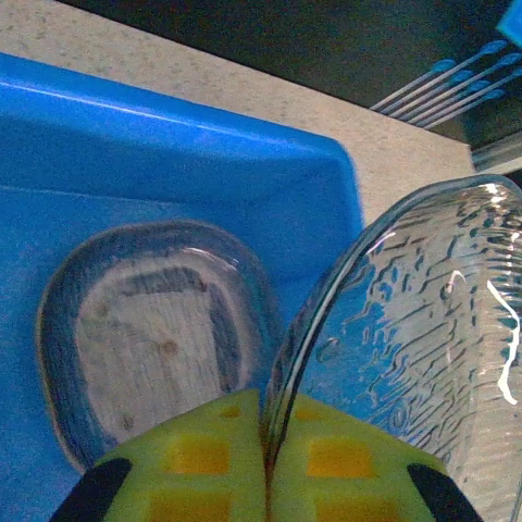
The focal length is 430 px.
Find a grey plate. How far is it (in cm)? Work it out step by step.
Position in the image: (159, 318)
Endpoints: (43, 374), (263, 272)
Size in pixels = sqrt((263 - 43)**2 + (374 - 272)**2) = 242 px
Actual size ~ 13.9 cm
Distance = focal length * actual size / size in pixels = 430 * 13.9 / 242 = 24.7 cm
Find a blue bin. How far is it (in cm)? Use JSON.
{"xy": [38, 157], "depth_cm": 18.6}
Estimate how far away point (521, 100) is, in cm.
49.2
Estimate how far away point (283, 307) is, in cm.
28.1
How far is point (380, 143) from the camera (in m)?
0.459
